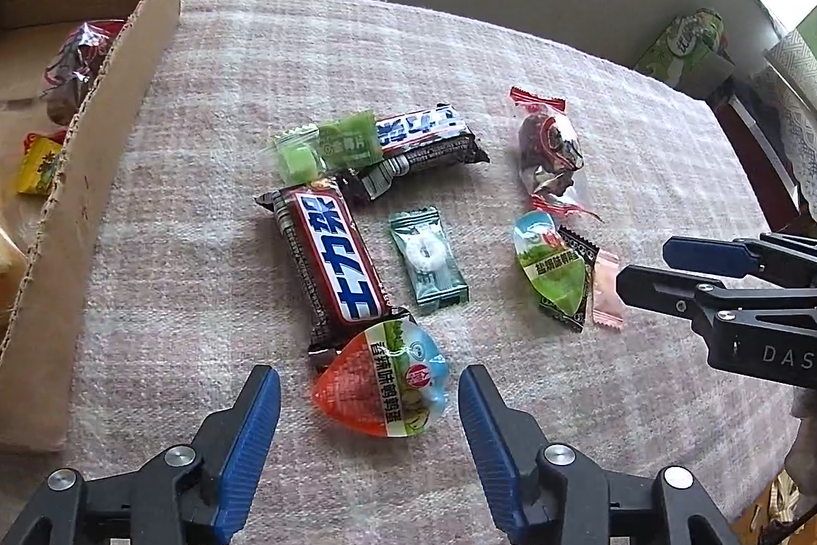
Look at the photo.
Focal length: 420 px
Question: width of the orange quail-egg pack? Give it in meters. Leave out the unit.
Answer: 0.044

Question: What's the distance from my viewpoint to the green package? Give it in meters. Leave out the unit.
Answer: 0.616

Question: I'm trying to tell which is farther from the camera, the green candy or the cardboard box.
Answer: green candy

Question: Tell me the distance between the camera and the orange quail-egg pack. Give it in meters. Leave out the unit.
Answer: 0.140

